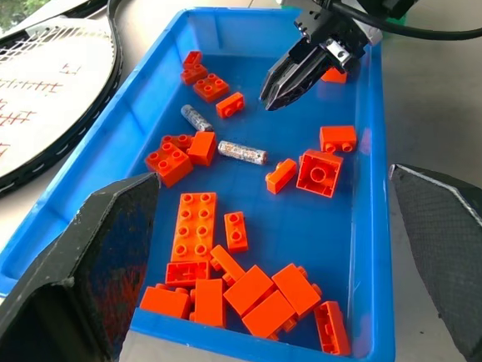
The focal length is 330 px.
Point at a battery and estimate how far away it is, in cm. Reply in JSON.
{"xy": [231, 149], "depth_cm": 29.8}
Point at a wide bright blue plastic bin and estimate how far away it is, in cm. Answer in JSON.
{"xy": [335, 237], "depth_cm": 24.6}
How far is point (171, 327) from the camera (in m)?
0.17
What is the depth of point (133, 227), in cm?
7.9
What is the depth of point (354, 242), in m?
0.24
